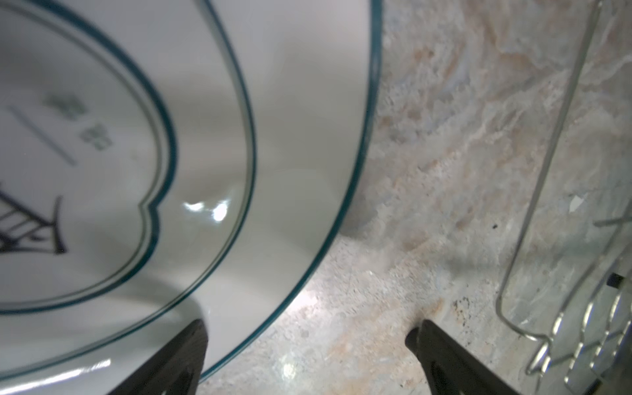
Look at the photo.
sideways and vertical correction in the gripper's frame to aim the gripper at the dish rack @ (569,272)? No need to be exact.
right by 260 millimetres / down by 69 millimetres
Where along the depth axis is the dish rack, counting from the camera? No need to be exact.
221 millimetres
